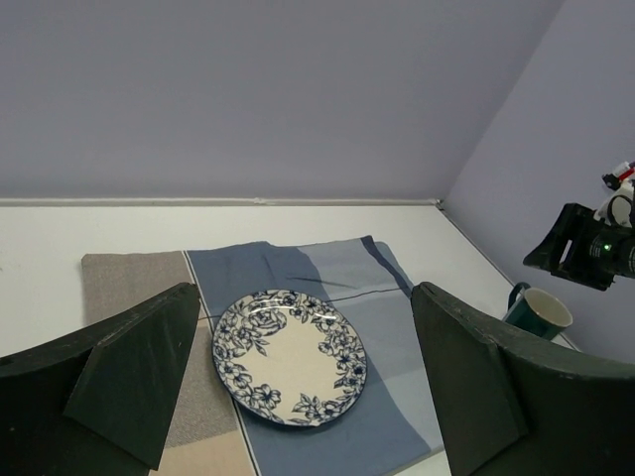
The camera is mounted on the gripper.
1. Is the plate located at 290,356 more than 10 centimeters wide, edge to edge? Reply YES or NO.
YES
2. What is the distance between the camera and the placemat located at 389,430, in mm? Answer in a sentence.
In this image, the depth of the placemat located at 389,430 is roughly 495 millimeters.
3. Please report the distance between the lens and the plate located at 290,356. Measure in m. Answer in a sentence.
The plate located at 290,356 appears at a camera distance of 0.533 meters.
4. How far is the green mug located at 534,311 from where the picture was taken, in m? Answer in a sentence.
The green mug located at 534,311 lies at roughly 0.614 meters from the camera.
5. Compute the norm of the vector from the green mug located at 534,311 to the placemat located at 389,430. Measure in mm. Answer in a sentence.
The distance separating the green mug located at 534,311 and the placemat located at 389,430 is roughly 309 millimeters.
